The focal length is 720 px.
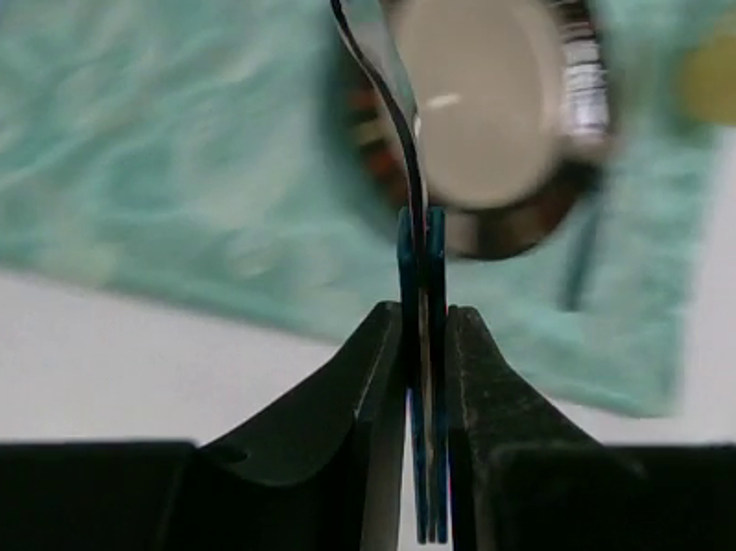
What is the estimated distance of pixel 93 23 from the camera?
1.079 ft

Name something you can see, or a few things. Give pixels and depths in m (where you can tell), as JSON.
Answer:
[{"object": "plate", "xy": [495, 83], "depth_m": 0.454}, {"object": "blue-handled utensil", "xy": [353, 28]}]

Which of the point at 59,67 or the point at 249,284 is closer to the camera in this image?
the point at 59,67

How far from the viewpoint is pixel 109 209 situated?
13.61 inches

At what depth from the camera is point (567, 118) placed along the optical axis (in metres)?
0.489

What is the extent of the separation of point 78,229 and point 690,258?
1.607 feet

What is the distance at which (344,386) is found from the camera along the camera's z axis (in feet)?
0.328

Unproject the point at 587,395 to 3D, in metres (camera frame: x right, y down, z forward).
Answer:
(0.171, 0.093, 0.549)

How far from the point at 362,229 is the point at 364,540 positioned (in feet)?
1.169

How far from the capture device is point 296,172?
394 millimetres

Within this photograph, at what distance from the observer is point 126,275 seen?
0.355 meters

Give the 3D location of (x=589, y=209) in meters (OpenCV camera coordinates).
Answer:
(0.167, -0.050, 0.527)

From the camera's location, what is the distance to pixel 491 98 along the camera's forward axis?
1.489 feet

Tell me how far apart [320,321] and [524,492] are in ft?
1.264

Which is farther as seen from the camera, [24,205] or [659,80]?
[659,80]

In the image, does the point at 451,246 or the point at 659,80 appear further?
the point at 659,80

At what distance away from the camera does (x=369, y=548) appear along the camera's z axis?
74mm

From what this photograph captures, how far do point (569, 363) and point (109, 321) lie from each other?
326mm
